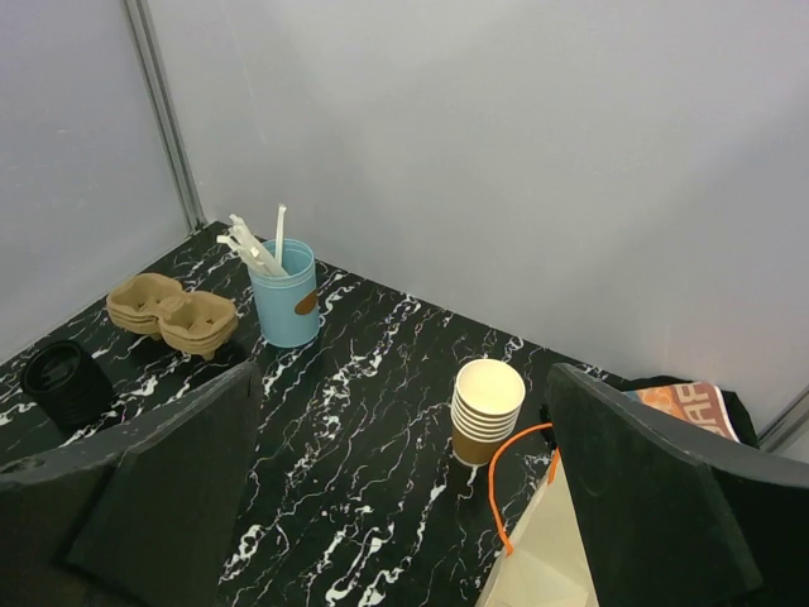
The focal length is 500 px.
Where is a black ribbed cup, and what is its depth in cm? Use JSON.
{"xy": [63, 378], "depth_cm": 69.6}
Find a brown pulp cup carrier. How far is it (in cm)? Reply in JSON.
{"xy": [153, 306], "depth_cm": 86.9}
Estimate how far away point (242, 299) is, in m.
0.946
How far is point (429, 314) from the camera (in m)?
0.946
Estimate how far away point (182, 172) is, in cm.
104.5
